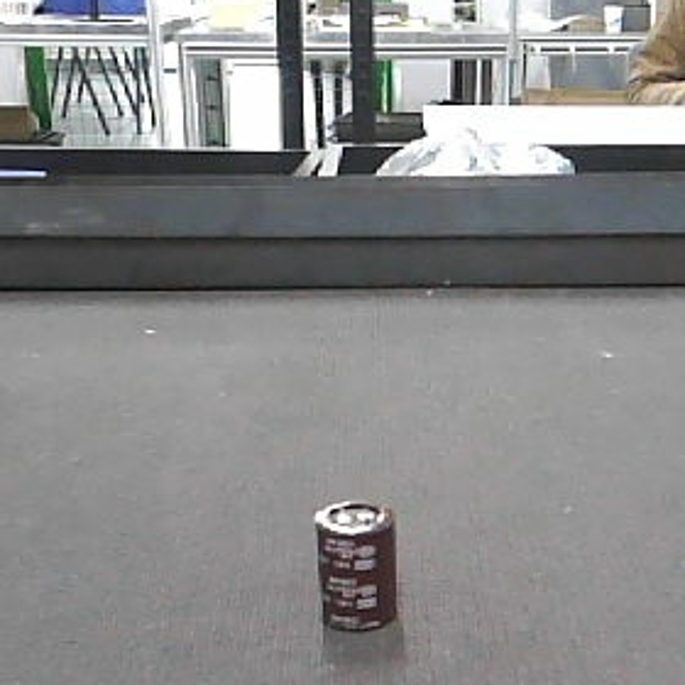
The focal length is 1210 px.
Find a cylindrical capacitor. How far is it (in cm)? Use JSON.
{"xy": [358, 556], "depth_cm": 44.3}
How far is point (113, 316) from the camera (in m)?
0.834
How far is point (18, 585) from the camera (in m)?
0.477
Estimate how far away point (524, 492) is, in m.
0.559
